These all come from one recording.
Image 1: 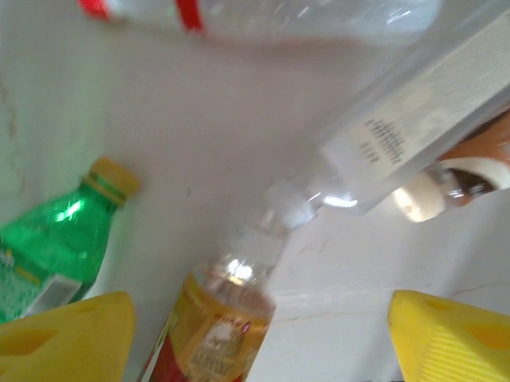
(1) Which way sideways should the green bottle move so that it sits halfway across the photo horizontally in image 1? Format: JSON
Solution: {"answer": "right"}
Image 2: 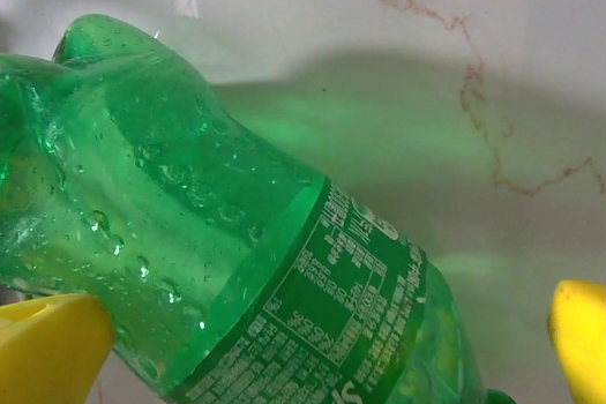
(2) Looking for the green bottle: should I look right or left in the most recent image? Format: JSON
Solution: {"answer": "left"}
